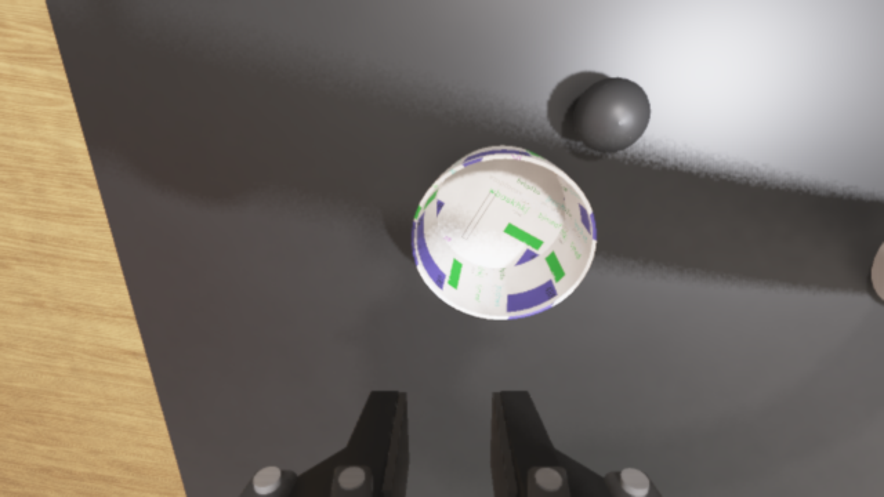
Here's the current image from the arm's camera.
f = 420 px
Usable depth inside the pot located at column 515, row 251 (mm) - 49 millimetres
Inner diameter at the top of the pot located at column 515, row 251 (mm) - 100 millimetres
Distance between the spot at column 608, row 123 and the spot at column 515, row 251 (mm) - 109 millimetres
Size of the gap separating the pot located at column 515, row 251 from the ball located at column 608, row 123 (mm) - 19 millimetres
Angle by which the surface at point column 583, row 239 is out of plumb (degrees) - 7°
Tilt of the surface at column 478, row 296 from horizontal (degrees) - 82°
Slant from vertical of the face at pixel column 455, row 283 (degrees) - 8°
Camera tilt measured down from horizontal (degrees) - 62°
